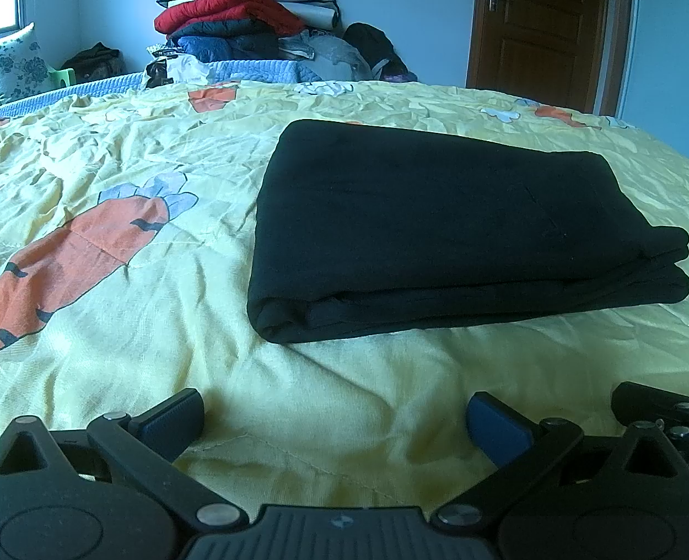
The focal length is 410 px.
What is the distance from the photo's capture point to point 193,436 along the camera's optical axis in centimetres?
12.6

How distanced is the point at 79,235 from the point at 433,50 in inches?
98.05

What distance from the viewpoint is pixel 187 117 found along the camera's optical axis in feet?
1.59

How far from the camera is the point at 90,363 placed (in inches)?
6.08

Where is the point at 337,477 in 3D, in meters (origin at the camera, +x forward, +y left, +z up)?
(0.122, 0.002, -0.064)

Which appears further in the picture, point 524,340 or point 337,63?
point 337,63

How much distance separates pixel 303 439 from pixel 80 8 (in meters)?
3.33

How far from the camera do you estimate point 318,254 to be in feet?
0.61

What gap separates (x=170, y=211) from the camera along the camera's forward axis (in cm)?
26.9

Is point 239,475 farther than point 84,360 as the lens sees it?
No

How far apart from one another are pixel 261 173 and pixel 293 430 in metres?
0.24

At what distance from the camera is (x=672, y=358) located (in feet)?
0.52

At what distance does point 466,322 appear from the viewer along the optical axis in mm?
177

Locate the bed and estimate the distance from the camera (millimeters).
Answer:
(87,316), 179 millimeters

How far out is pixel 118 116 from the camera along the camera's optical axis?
0.53 meters

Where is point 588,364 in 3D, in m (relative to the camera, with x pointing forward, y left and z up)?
(0.160, -0.112, -0.037)

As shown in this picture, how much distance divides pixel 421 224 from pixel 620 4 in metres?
1.65

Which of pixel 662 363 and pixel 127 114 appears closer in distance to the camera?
pixel 662 363
